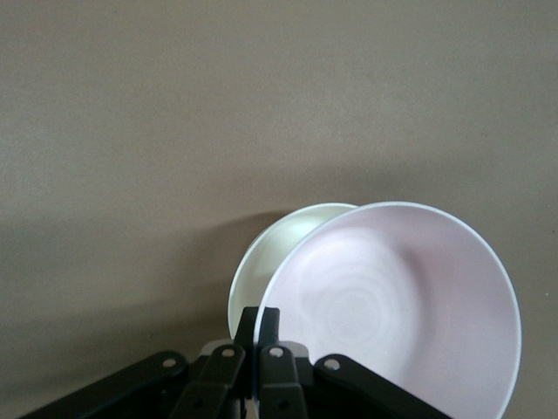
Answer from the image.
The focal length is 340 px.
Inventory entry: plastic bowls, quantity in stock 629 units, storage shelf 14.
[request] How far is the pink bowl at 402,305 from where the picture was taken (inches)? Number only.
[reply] 8
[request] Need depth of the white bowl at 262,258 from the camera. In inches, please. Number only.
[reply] 9
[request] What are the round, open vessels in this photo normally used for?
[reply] They are normally used for holding or serving food.
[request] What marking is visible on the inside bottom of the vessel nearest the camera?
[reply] Faint concentric rings.
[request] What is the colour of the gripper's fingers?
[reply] Black.
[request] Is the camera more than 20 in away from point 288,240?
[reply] No.
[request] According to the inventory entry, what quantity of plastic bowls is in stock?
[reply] The quantity of plastic bowls in stock is 629 units.
